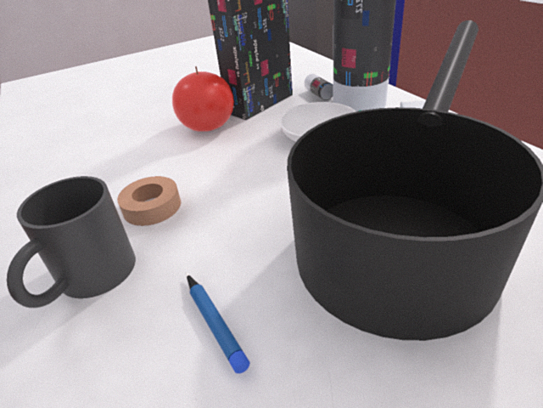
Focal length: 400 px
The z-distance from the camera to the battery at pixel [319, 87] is 0.593 m.
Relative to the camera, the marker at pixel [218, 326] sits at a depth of 0.285 m.
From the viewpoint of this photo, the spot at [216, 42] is 0.530 m away.
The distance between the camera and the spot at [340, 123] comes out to 0.347 m.
